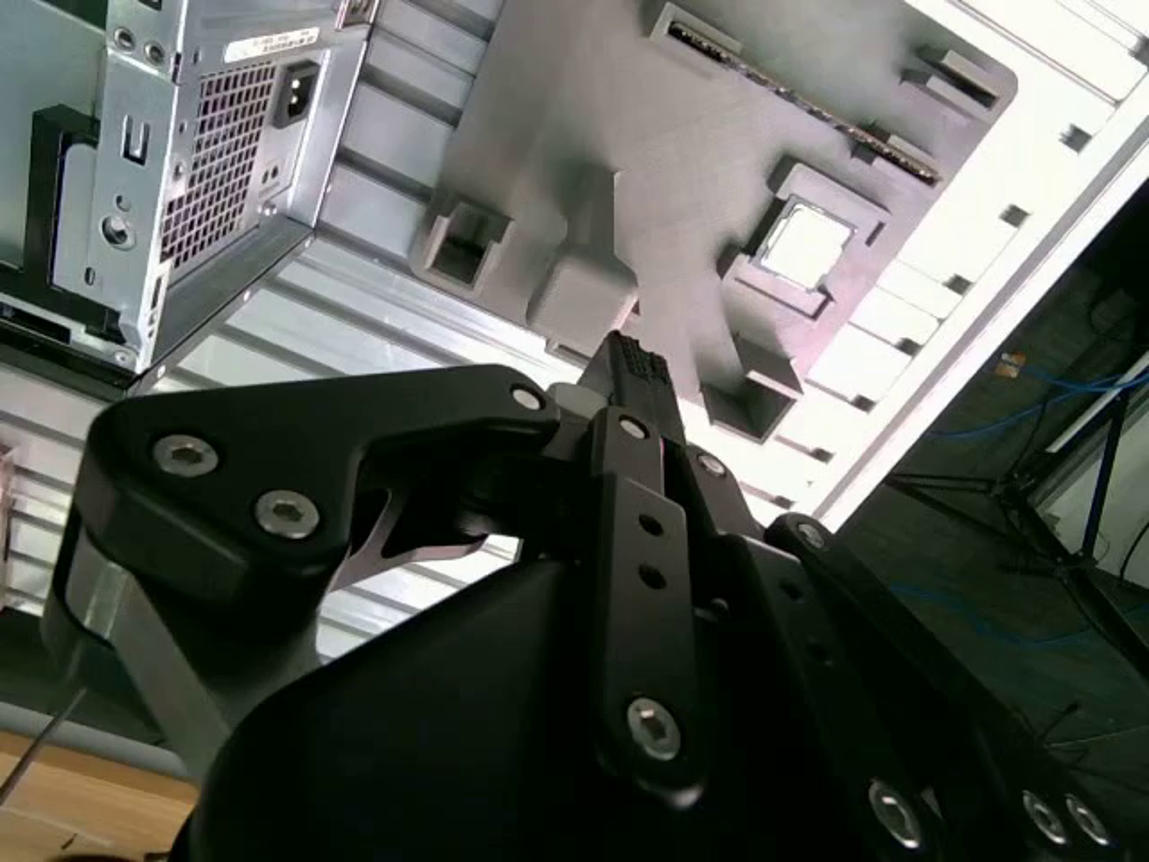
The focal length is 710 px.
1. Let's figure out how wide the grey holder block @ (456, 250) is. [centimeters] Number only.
3
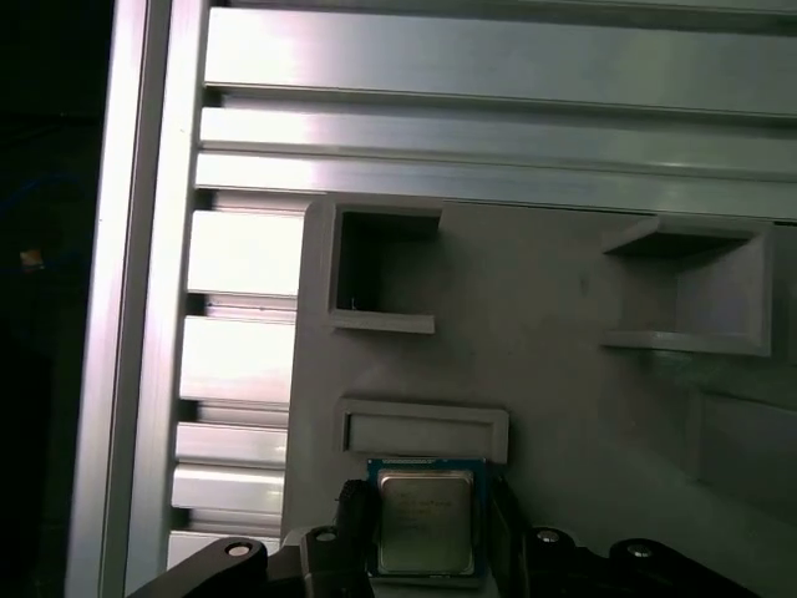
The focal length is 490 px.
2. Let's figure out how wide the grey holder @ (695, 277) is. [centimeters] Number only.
5
